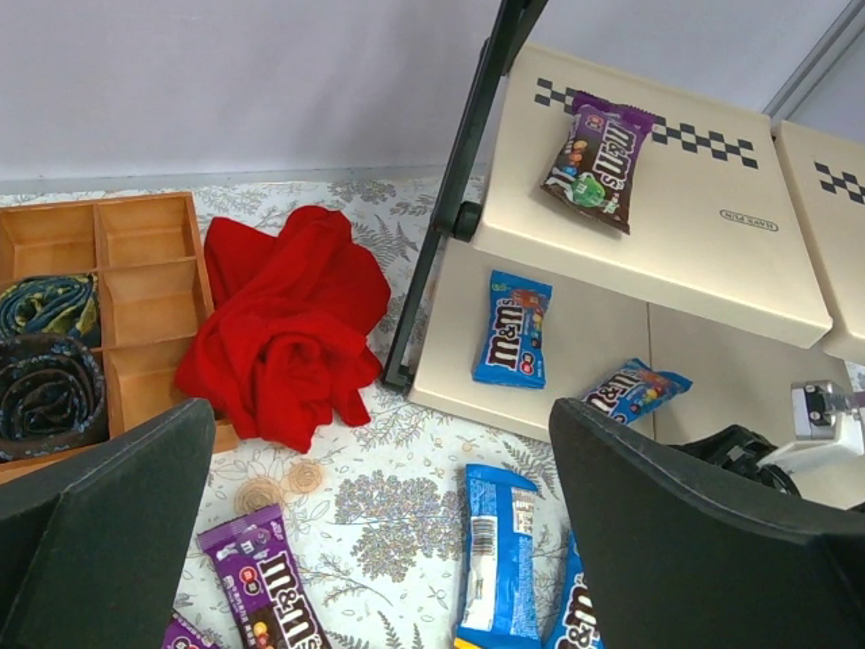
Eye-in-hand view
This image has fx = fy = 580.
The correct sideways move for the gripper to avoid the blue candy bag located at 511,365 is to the left.
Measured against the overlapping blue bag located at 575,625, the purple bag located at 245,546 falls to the left in the image.
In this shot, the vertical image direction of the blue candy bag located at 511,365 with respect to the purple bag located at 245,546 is up.
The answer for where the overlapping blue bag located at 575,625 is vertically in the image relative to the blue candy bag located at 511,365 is down.
